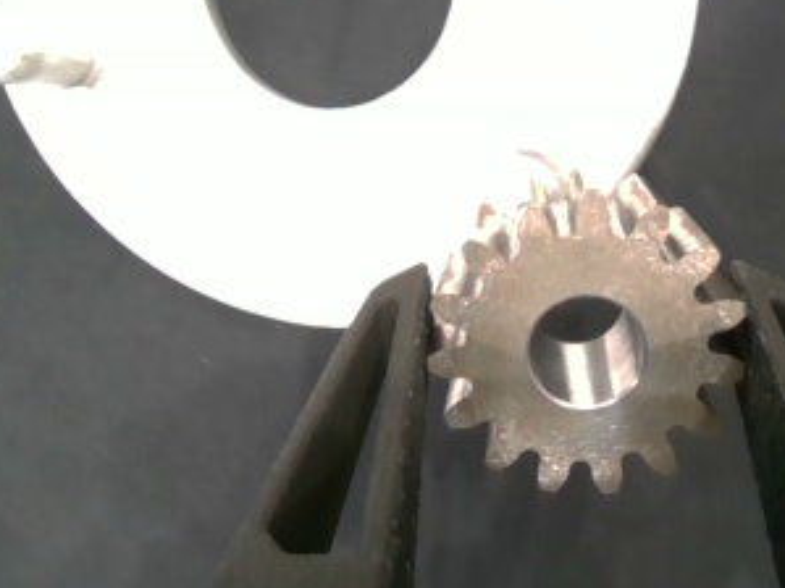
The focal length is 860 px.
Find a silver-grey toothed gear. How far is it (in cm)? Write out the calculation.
Pixel: (576, 358)
Edges: (441, 326), (711, 338)
Apparent size = sqrt((711 - 441)^2 + (338 - 326)^2) = 270 px
Physical size ≈ 3.5 cm
Distance = focal length * physical size / apparent size = 860 * 3.5 / 270 = 11.1 cm
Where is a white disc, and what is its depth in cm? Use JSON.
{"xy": [279, 198], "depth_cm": 17.4}
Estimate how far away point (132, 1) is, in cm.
16.6
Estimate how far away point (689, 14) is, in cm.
16.5
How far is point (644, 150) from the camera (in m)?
0.173
